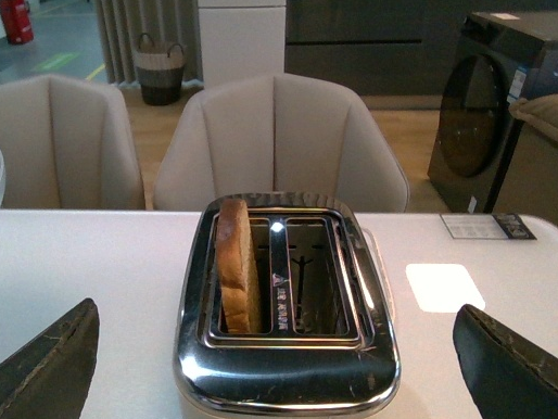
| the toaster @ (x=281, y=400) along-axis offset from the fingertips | 9.3 centimetres |
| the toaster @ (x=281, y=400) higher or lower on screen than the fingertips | lower |
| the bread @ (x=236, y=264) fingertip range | 21.3 centimetres |
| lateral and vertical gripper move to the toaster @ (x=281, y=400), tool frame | 1.6 centimetres right and 15.2 centimetres down |
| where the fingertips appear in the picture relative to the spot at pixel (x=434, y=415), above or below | above |
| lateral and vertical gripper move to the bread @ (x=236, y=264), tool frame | 1.2 centimetres left and 11.5 centimetres down |
